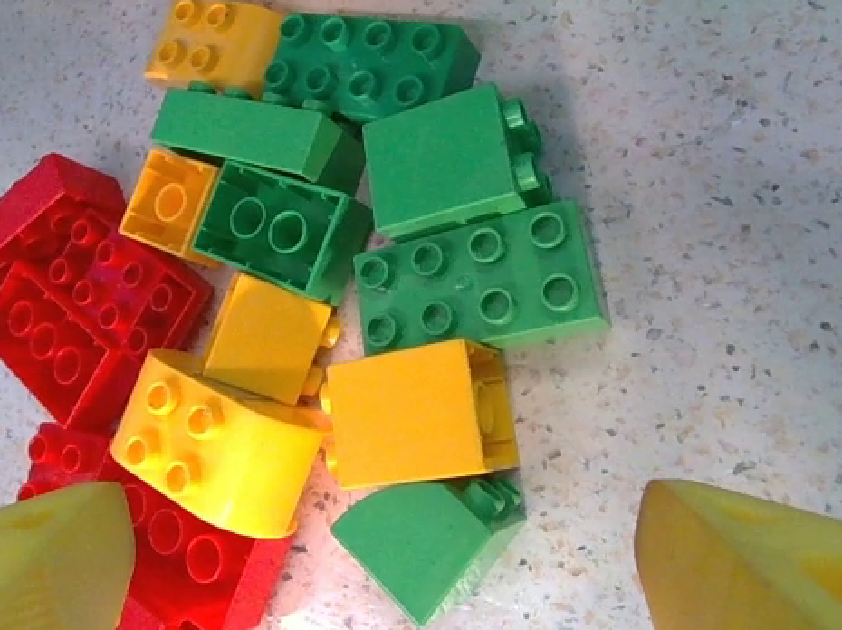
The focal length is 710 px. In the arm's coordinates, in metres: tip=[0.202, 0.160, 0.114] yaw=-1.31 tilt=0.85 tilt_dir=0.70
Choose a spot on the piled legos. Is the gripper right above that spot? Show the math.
Piled legos: at (335, 303)
Going straight down, the gripper lands at: (557, 489)
Offset right in the image ≈ -0.060 m
Offset up in the image ≈ 0.053 m
Image right, in the arm's axes = (cos(yaw), sin(yaw)) = (cos(-1.31), sin(-1.31)) = (0.258, -0.966)
Image up, in the arm's axes = (-sin(yaw), cos(yaw)) = (0.966, 0.258)
Move = offset right · image right + offset up · image up = -0.060 · (0.258, -0.966) + 0.053 · (0.966, 0.258) = (0.036, 0.072) m
New position = tip + move = (0.202, 0.160) + (0.036, 0.072) = (0.238, 0.232) m
Distance to move = √(0.036² + 0.072²) = 0.080 m
Lined up (within 0.02 m)? 0.080 ≥ 0.02, so no
